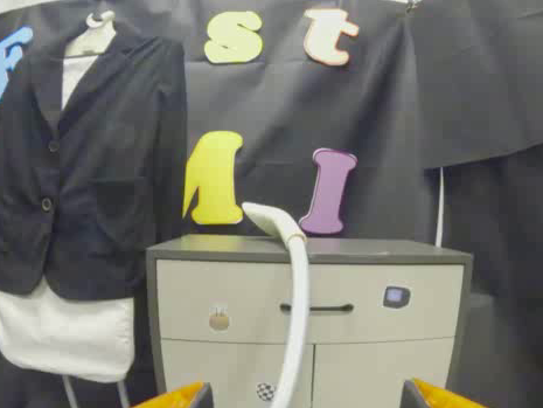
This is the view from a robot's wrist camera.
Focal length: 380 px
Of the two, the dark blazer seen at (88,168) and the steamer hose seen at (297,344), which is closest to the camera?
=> steamer hose
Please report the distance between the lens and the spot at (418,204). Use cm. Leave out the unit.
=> 116.6
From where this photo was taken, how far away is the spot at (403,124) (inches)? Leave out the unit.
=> 47.2
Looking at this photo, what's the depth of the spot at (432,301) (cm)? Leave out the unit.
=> 57.6
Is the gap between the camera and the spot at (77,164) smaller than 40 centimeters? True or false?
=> false
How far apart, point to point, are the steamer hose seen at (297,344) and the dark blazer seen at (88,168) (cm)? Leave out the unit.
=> 49.6
